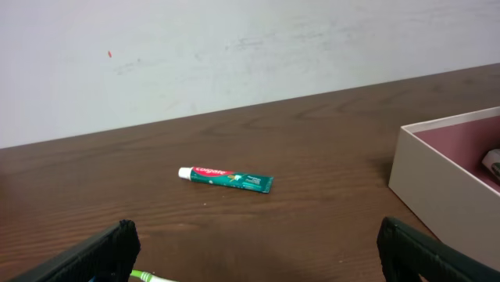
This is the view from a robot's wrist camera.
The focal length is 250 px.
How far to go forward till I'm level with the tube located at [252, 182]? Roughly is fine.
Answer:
230 millimeters
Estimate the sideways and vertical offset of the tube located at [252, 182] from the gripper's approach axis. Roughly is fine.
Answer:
right 1 millimeter and down 140 millimeters
